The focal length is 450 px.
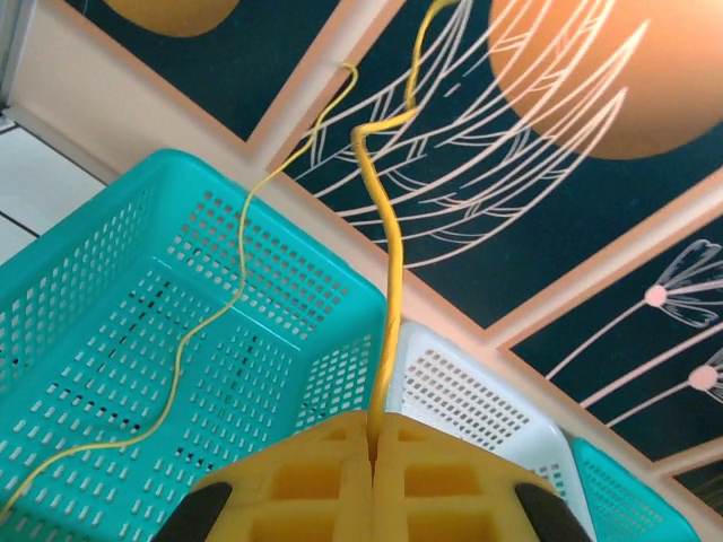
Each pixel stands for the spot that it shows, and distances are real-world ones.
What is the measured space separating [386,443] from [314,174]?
0.412 metres

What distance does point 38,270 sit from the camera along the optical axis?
0.253 m

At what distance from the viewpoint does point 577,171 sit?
421mm

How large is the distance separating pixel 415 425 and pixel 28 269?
256 mm

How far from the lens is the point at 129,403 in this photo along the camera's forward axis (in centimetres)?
33.3

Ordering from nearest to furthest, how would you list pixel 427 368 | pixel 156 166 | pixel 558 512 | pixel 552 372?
pixel 558 512 → pixel 156 166 → pixel 427 368 → pixel 552 372

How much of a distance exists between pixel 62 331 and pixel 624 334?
56.2 cm

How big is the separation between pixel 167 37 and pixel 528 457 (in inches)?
23.02

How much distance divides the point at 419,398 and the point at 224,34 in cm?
42.0

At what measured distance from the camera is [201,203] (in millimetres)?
407

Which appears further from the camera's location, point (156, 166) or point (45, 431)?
point (156, 166)

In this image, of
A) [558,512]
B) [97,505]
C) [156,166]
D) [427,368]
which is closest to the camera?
[558,512]

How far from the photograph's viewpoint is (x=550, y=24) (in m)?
0.357

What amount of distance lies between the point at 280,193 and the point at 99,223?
0.208m

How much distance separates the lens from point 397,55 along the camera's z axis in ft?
1.272

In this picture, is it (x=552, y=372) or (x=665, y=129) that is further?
(x=552, y=372)

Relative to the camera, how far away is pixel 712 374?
531mm

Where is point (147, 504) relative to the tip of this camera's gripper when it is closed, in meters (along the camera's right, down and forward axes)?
(-0.146, 0.123, 0.208)

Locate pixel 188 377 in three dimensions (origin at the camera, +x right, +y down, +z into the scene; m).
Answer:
(-0.145, 0.088, 0.378)

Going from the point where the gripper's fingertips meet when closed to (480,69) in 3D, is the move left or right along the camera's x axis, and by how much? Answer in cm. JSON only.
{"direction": "right", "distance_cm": 10.4}

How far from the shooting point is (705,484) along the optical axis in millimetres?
646

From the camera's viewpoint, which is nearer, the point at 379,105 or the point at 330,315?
the point at 379,105

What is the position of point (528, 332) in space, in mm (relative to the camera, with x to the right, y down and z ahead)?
(204, 71, 538)

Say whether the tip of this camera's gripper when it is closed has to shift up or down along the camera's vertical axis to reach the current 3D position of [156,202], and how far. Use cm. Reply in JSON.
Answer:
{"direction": "up", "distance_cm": 9.6}

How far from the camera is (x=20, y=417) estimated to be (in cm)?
28.4

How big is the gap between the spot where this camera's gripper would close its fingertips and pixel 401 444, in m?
0.019

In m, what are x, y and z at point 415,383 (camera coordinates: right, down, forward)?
(0.062, 0.122, 0.498)
